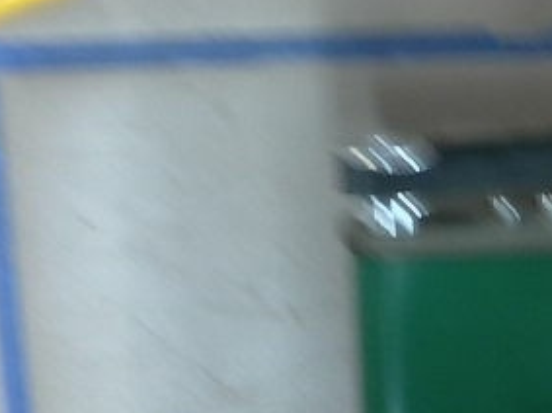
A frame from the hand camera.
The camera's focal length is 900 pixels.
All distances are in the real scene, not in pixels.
distance between pixel (75,82) and pixel (207,61) = 4.7 cm
which nearer pixel (430,367) vs pixel (313,149) = pixel (430,367)
camera depth of pixel (170,353) = 34.6 cm
pixel (354,334) depth = 33.8 cm
3D dist pixel (352,8) to pixel (313,149) = 5.2 cm
